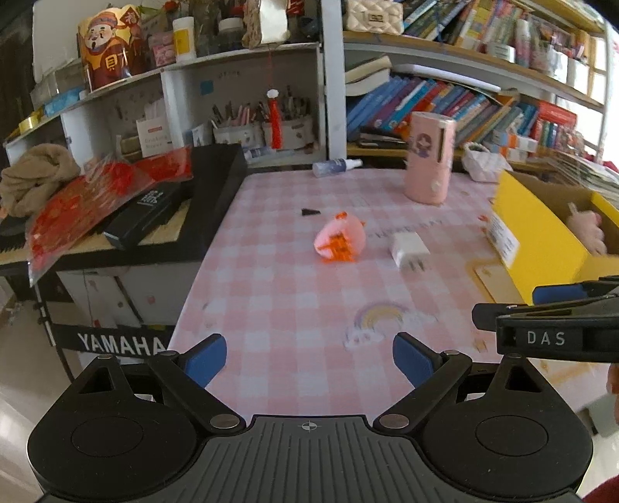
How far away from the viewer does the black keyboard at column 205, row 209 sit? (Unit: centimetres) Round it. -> 47
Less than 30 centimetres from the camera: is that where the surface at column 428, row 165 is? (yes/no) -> No.
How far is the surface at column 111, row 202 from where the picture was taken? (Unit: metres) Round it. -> 0.48
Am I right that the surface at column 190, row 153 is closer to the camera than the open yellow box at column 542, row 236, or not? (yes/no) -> No.
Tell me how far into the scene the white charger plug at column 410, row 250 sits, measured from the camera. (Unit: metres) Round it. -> 0.35
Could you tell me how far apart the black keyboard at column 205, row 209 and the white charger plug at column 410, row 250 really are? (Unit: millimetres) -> 337
